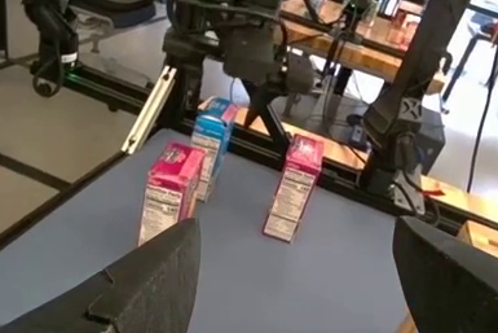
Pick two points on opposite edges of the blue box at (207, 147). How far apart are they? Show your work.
Real size ≈ 4.3 cm
Edges: (191, 143), (224, 152)
Size in the image = √((224 - 191)² + (152 - 143)²) = 34 px
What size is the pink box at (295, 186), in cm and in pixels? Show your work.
Real size ≈ 13.5 cm
Edges: (279, 239), (311, 139)
Size in the image = √((311 - 279)² + (239 - 139)²) = 105 px
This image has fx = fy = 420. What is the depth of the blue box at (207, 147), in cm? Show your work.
Depth = focal length · real size / size in the image = 420 · 4.3 / 34 = 53.1 cm
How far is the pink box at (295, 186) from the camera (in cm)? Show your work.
Depth = focal length · real size / size in the image = 420 · 13.5 / 105 = 54.0 cm
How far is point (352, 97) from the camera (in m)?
3.086
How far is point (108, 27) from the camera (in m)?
2.258
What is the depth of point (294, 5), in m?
1.801
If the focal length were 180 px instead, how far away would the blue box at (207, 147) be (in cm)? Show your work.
Depth = focal length · real size / size in the image = 180 · 4.3 / 34 = 22.8 cm
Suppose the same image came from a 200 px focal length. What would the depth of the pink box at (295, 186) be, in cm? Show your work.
Depth = focal length · real size / size in the image = 200 · 13.5 / 105 = 25.7 cm
